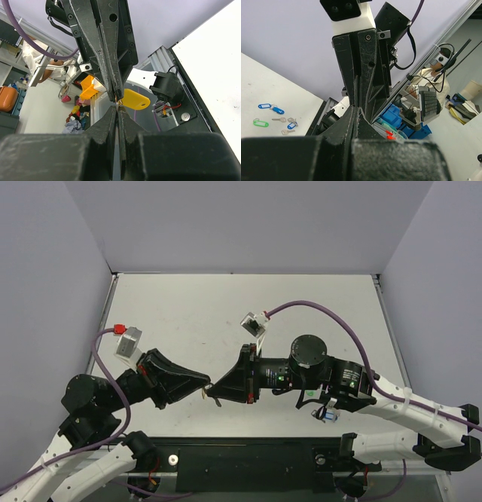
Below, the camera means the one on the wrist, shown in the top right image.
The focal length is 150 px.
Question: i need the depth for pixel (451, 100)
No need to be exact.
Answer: Approximately 2806 mm.

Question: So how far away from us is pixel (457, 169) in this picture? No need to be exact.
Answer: 1983 mm, roughly.

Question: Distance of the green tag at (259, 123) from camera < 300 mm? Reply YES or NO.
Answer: NO

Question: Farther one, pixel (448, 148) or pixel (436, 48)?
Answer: pixel (448, 148)

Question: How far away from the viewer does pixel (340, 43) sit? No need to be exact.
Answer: 183 mm or so.

